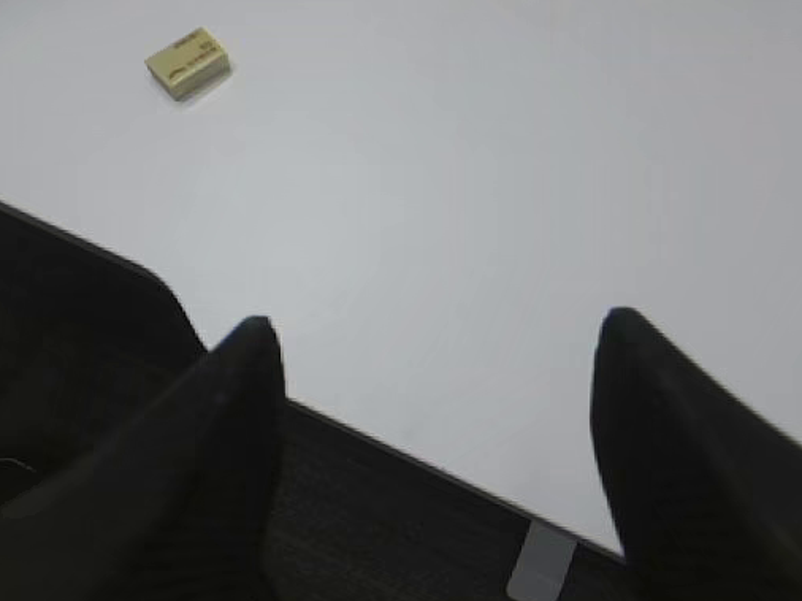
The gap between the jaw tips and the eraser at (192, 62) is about 28.9 cm.
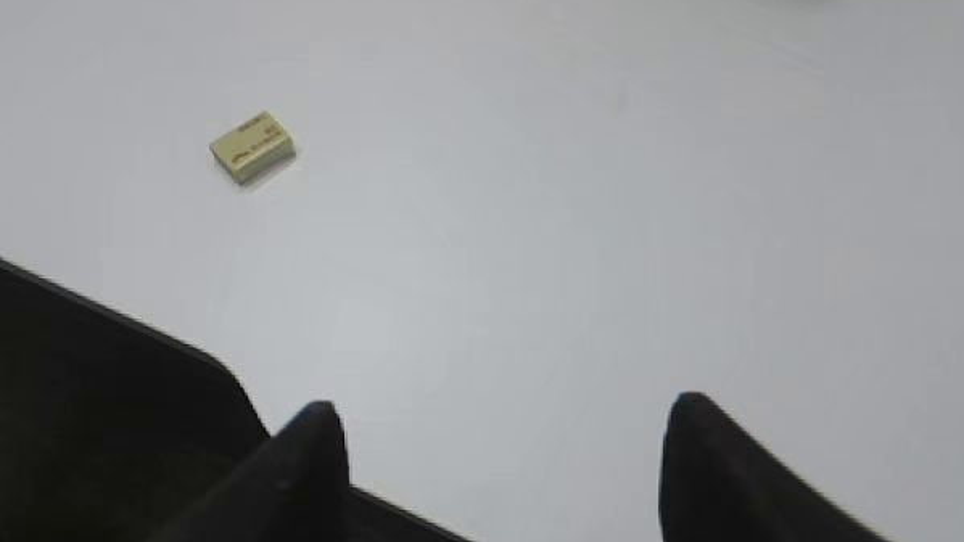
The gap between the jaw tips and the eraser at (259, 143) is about 29.0 cm.
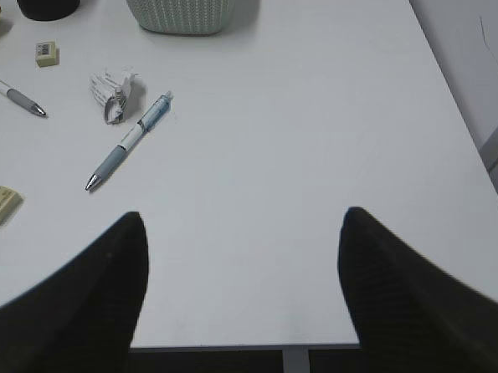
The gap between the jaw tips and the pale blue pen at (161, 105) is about 35.3 cm.
